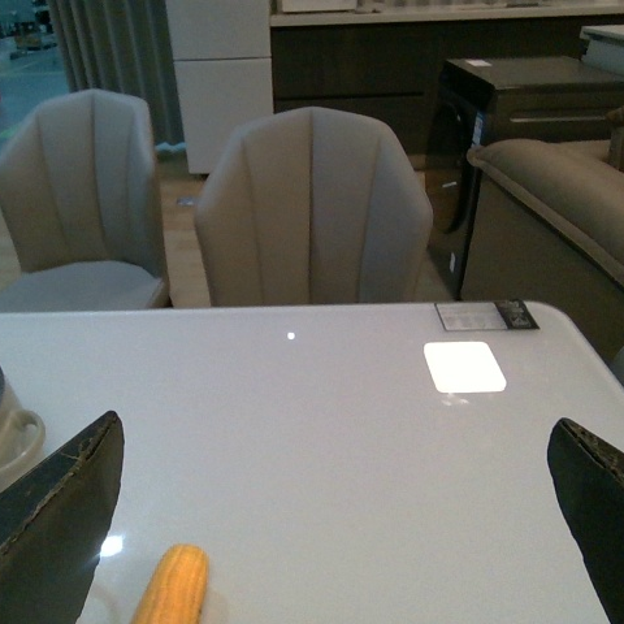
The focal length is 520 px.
The remaining forward travel before the fingers are even with the corn at pixel column 172, row 598 is 144 millimeters.
Measured sideways from the fingers, the position of the corn at pixel column 172, row 598 is 96 millimeters to the left.
